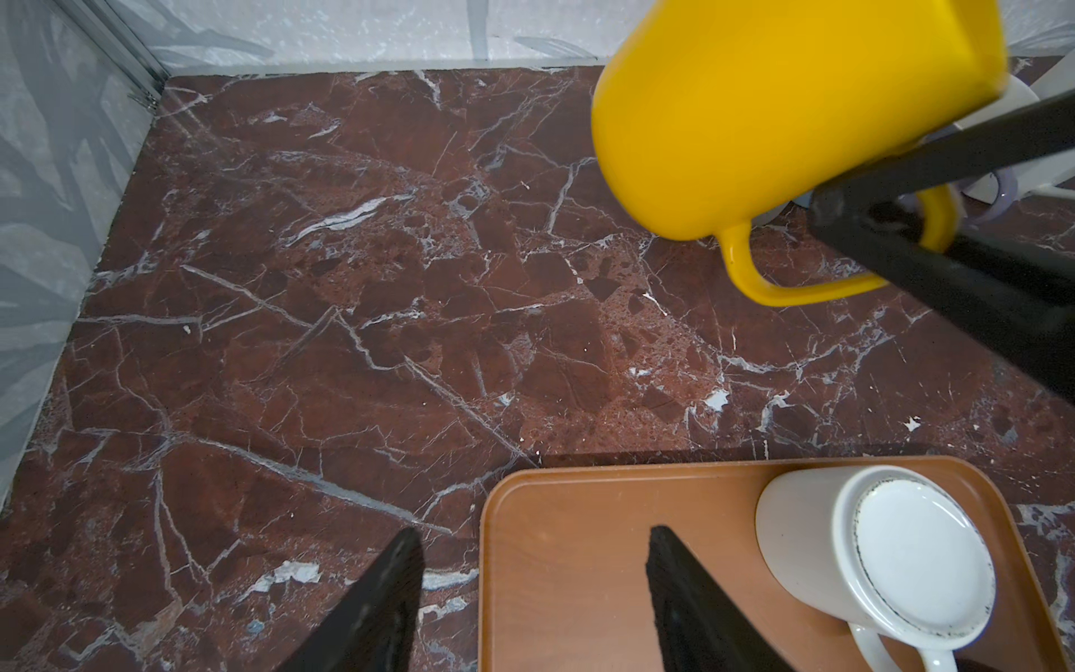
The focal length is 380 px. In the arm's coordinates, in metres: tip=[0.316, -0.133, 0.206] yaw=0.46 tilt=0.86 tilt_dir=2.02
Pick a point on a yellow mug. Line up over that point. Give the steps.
Yellow mug: pixel (748, 99)
Spot straight below the gripper: (527, 520)
Offset right in the picture ≈ 0.054 m
Offset up in the picture ≈ 0.097 m
Picture right, in the arm's axes = (cos(yaw), sin(yaw)) = (cos(0.46), sin(0.46)) = (0.896, 0.444)
Picture up, in the arm's axes = (-sin(yaw), cos(yaw)) = (-0.444, 0.896)
Move = offset right × picture right + offset up × picture up = 0.054 × (0.896, 0.444) + 0.097 × (-0.444, 0.896) = (0.005, 0.111) m
Goal = tip + move = (0.316, -0.133) + (0.005, 0.111) = (0.321, -0.022) m
Length of the move = √(0.005² + 0.111²) = 0.111 m
Lined up to begin with (within 0.02 m)? 0.111 ≥ 0.02, so no
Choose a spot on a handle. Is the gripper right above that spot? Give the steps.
Handle: pixel (942, 213)
Spot straight below the gripper: (527, 520)
Offset right in the picture ≈ 0.113 m
Offset up in the picture ≈ 0.079 m
Picture right, in the arm's axes = (cos(yaw), sin(yaw)) = (cos(0.46), sin(0.46)) = (0.896, 0.444)
Picture up, in the arm's axes = (-sin(yaw), cos(yaw)) = (-0.444, 0.896)
Move = offset right × picture right + offset up × picture up = 0.113 × (0.896, 0.444) + 0.079 × (-0.444, 0.896) = (0.066, 0.121) m
Goal = tip + move = (0.316, -0.133) + (0.066, 0.121) = (0.382, -0.012) m
Length of the move = √(0.066² + 0.121²) = 0.138 m
Lined up (within 0.02 m)? 0.138 ≥ 0.02, so no
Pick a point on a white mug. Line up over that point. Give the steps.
White mug: pixel (871, 544)
Spot straight below the gripper: (527, 520)
Offset right in the picture ≈ 0.183 m
Offset up in the picture ≈ -0.009 m
Picture right, in the arm's axes = (cos(yaw), sin(yaw)) = (cos(0.46), sin(0.46)) = (0.896, 0.444)
Picture up, in the arm's axes = (-sin(yaw), cos(yaw)) = (-0.444, 0.896)
Move = offset right × picture right + offset up × picture up = 0.183 × (0.896, 0.444) + (-0.009) × (-0.444, 0.896) = (0.168, 0.073) m
Goal = tip + move = (0.316, -0.133) + (0.168, 0.073) = (0.484, -0.060) m
Length of the move = √(0.168² + 0.073²) = 0.183 m
Lined up to begin with (within 0.02 m)? 0.183 ≥ 0.02, so no
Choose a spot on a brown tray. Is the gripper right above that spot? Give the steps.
Brown tray: pixel (565, 612)
Spot straight below the gripper: (527, 520)
Offset right in the picture ≈ 0.027 m
Offset up in the picture ≈ -0.054 m
Picture right, in the arm's axes = (cos(yaw), sin(yaw)) = (cos(0.46), sin(0.46)) = (0.896, 0.444)
Picture up, in the arm's axes = (-sin(yaw), cos(yaw)) = (-0.444, 0.896)
Move = offset right × picture right + offset up × picture up = 0.027 × (0.896, 0.444) + (-0.054) × (-0.444, 0.896) = (0.048, -0.036) m
Goal = tip + move = (0.316, -0.133) + (0.048, -0.036) = (0.364, -0.169) m
Length of the move = √(0.048² + (-0.036)²) = 0.060 m
Lined up (within 0.02 m)? 0.060 ≥ 0.02, so no
